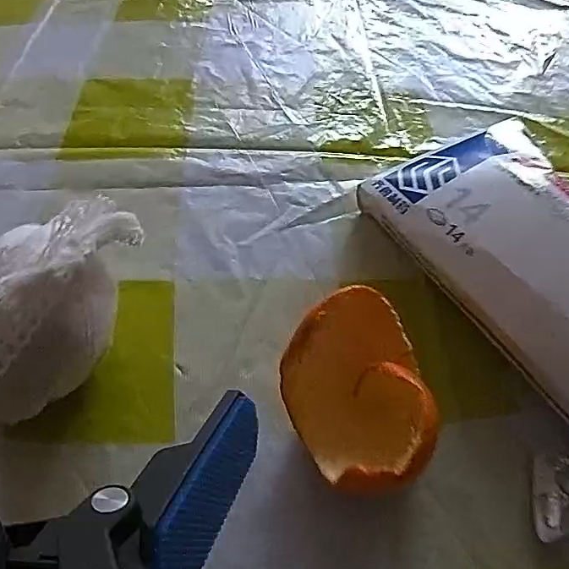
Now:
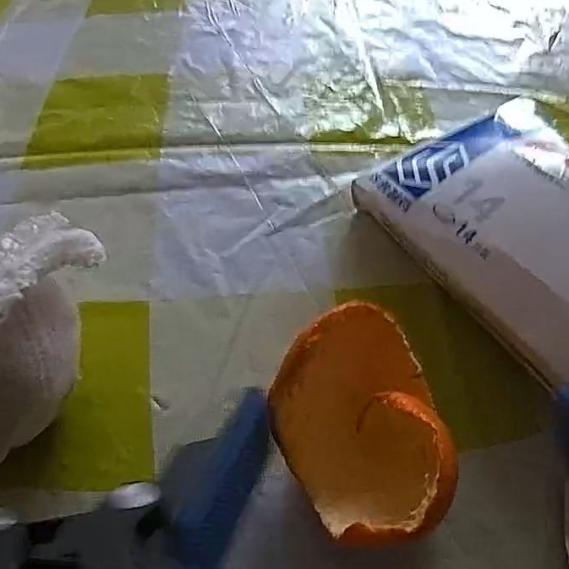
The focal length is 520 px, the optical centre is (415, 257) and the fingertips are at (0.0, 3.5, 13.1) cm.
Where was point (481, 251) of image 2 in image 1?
[467, 250]
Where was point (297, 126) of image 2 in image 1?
[309, 134]
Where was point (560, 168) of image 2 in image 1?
[540, 181]
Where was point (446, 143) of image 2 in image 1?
[442, 156]
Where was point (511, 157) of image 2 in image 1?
[497, 170]
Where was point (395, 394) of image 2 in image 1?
[388, 364]
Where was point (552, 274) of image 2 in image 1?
[529, 272]
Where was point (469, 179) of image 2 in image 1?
[460, 188]
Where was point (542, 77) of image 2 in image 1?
[534, 98]
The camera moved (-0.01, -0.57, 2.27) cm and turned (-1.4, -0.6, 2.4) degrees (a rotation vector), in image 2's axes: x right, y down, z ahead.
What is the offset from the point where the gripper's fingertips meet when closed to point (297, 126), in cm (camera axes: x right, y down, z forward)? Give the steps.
Match in image 1: (309, 134)
Lens distortion: small
With the camera's turn undone = (309, 134) rotated by (1.4, 0.6, -2.4) degrees = (309, 125)
Parallax in x = 309 - 297 = 12 px
Pixels from centre = 309 - 415 = -106 px
Depth = (focal length * move right - pixels from centre * move ahead) / parallax = (520 * (-0.01) - (-106) * 2.27) / 12 = (-5.2 - (-240.62)) / 12 = 235.42 / 12 = 19.6 cm
Right of the camera ~ -4.7 cm
Down from the camera ~ -5.2 cm
From the fingertips = (right, down, depth) - fingertips = (-4.7, -5.2, 19.6) - (0.0, 3.5, 13.1) = (-4.7, -8.7, 6.5) cm
Between the fingers? no
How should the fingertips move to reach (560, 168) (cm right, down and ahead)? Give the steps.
Match in image 1: (540, 181)
Lens distortion: too large to triangulate
Depth by eye ~ 15.1 cm
Right of the camera ~ 4.4 cm
Down from the camera ~ -2.7 cm
From the fingertips = (right, down, depth) - fingertips = (4.4, -2.7, 15.1) - (0.0, 3.5, 13.1) = (4.4, -6.2, 2.0) cm
Between the fingers? no
